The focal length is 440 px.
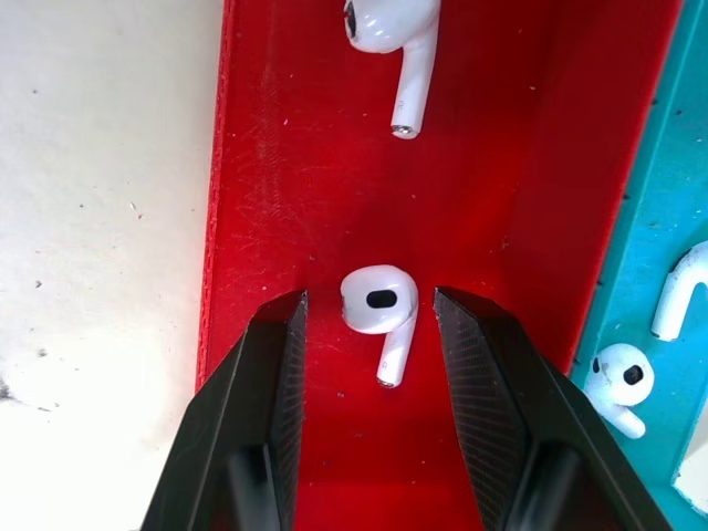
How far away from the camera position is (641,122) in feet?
0.248

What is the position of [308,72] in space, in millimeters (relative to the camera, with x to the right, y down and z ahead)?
(-9, -43, 95)

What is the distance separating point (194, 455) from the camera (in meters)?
0.058

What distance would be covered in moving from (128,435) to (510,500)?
0.332 ft

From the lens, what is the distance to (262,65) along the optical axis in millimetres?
93

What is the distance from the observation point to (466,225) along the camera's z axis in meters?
0.111

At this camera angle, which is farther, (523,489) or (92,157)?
(92,157)

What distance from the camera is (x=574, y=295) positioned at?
3.39 inches

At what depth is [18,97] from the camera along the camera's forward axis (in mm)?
92

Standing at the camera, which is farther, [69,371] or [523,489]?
[69,371]

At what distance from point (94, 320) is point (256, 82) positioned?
0.231 ft

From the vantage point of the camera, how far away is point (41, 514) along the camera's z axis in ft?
0.395

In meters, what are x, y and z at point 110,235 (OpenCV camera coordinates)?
(-0.057, -0.008, 0.103)

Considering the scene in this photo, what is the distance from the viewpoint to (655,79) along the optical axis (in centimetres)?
7.4

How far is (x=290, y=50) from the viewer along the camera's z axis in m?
0.093

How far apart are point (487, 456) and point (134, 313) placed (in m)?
0.088

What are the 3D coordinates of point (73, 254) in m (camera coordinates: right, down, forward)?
(-0.065, -0.003, 0.103)

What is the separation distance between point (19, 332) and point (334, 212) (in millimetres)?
83

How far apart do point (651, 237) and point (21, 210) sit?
0.163 m

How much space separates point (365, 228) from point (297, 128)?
2.8cm

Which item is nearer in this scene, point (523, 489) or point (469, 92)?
point (523, 489)
